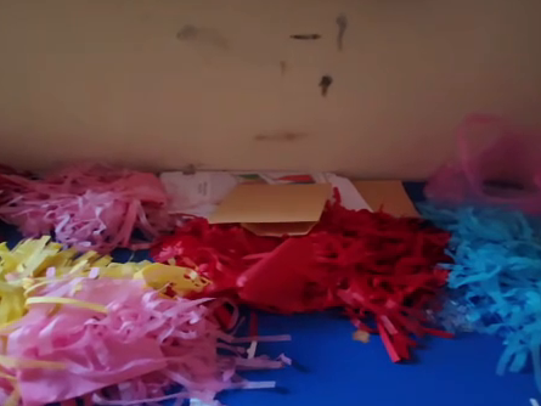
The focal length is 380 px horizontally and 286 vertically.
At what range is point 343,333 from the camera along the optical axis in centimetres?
41.3

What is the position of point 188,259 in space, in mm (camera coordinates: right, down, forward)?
(-102, 93, 476)

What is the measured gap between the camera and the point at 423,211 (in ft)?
2.048

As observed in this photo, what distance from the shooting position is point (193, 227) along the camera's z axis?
551 millimetres

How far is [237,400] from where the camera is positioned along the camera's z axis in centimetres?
33.7

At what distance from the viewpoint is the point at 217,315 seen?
42.8cm

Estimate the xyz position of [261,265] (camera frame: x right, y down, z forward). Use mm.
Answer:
(-11, 99, 448)

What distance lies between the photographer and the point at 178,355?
1.191ft

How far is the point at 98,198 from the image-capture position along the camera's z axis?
0.557m

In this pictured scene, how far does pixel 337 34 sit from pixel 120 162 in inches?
17.05

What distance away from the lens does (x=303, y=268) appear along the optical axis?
46.3cm

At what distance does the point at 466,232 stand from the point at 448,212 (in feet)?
0.225

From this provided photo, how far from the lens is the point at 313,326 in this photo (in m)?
0.424

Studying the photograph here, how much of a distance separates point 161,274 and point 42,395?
0.576 ft

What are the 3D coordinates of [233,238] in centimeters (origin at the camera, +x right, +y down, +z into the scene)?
(-4.9, 6.2, 50.1)
